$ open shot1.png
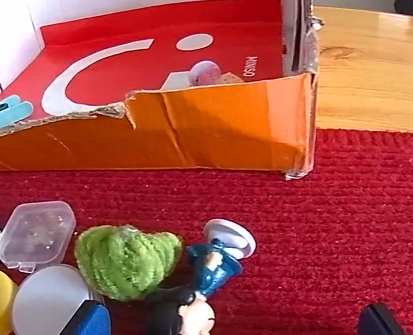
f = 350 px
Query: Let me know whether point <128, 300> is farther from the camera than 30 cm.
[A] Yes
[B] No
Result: B
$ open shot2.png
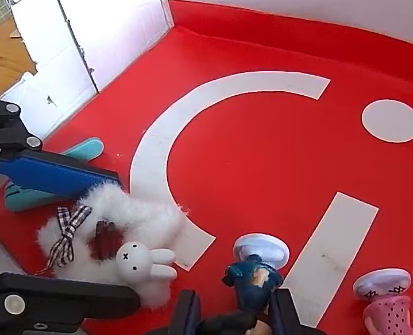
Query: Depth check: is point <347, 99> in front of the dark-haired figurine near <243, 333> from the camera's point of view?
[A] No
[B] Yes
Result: A
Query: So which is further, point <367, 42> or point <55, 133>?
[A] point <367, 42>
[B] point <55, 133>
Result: B
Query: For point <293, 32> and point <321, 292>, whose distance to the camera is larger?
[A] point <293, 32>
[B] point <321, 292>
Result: A
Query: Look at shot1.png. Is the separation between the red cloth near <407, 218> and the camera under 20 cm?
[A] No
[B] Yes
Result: B
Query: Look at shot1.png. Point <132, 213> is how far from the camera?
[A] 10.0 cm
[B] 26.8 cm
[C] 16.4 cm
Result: C
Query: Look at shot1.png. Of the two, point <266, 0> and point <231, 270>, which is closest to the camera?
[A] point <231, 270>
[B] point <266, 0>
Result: A
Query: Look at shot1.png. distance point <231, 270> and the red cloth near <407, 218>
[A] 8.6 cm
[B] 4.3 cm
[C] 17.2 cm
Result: A
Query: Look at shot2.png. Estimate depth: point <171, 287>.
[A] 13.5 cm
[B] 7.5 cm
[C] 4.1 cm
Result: A
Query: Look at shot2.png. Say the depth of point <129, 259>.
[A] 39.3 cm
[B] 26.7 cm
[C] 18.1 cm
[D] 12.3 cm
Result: D
